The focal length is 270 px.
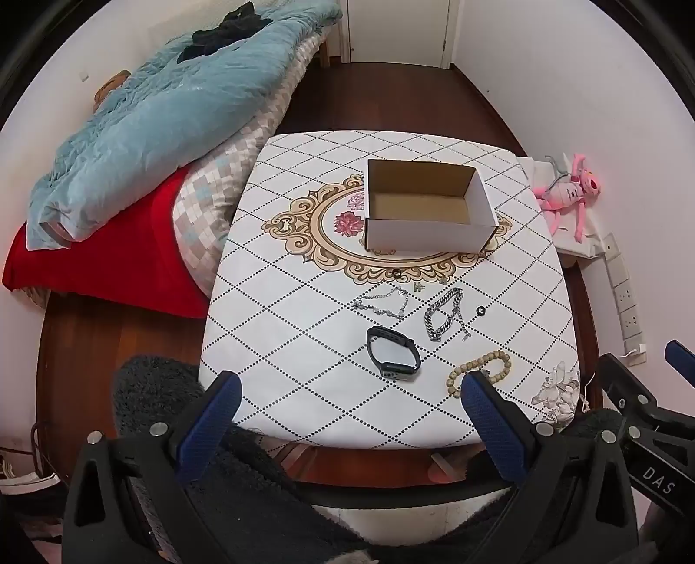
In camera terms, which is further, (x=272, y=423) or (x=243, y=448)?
(x=272, y=423)

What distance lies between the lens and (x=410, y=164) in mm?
352

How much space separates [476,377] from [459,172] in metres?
0.360

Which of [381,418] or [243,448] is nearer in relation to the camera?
[243,448]

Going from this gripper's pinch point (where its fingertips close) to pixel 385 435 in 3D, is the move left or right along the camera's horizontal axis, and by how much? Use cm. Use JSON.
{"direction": "right", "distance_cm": 4.2}

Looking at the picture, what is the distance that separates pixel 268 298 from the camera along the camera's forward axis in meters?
0.348

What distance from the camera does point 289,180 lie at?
1.419ft

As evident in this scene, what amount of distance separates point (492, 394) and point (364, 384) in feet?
0.755

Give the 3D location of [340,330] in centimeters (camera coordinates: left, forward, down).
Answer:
(1.2, 32.9, 4.4)

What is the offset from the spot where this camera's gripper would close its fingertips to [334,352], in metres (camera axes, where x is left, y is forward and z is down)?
(0.019, 0.188, 0.035)

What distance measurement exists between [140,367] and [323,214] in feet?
1.105

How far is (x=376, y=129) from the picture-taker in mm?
1154

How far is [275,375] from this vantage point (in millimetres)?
309

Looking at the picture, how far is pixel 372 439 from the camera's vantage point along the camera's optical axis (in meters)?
0.277

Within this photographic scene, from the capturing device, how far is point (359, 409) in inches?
11.47

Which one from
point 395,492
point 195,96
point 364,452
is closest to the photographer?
point 395,492

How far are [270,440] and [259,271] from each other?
23.7cm

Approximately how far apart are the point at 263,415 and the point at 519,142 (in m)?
1.544

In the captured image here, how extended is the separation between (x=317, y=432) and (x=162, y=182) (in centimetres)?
48.9

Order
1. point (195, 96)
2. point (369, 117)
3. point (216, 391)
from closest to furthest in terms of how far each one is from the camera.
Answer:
1. point (216, 391)
2. point (195, 96)
3. point (369, 117)

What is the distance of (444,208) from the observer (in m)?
0.393

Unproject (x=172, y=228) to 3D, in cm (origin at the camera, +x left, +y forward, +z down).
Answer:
(31.0, 38.1, -11.6)

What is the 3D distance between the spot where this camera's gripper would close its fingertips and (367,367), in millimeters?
188

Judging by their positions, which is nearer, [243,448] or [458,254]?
[243,448]

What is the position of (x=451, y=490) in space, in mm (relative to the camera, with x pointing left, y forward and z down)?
(-140, 277, 271)

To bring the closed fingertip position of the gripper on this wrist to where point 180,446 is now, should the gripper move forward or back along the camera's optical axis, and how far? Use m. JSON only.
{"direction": "back", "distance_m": 0.073}

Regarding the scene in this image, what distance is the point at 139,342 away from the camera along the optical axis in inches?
29.73
